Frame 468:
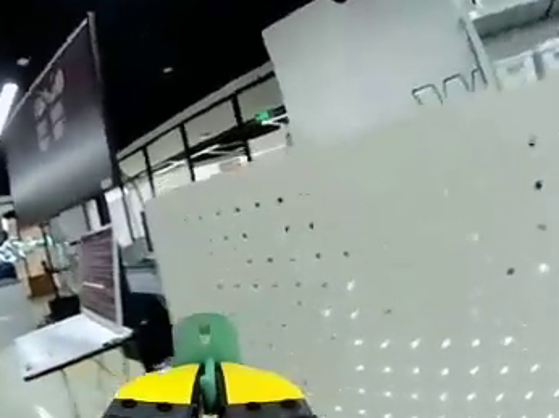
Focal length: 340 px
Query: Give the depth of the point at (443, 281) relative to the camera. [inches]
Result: 8.8
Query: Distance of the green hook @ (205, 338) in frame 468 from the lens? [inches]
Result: 4.5
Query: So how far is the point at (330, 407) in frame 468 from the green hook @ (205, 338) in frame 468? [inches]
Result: 9.8
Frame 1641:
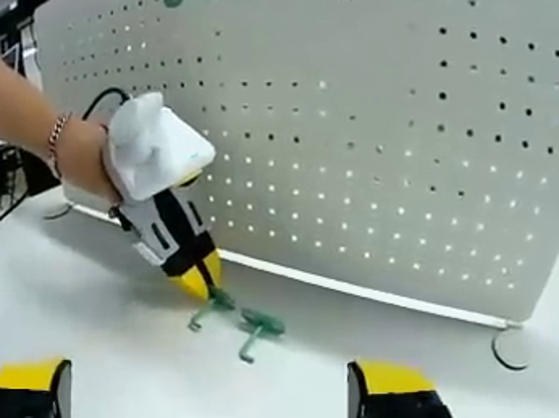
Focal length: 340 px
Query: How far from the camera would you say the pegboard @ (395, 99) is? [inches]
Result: 10.3
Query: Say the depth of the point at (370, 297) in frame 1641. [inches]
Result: 13.5
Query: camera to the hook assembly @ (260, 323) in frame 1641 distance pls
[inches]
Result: 11.7
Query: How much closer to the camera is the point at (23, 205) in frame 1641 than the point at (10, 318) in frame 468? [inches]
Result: 92.0
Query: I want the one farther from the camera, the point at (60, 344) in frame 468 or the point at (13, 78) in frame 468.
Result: point at (13, 78) in frame 468
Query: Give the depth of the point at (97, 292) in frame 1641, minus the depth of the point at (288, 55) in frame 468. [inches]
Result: -98.3
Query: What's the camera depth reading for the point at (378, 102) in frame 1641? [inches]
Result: 10.5
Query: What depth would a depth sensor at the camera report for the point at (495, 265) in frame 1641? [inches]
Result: 10.7
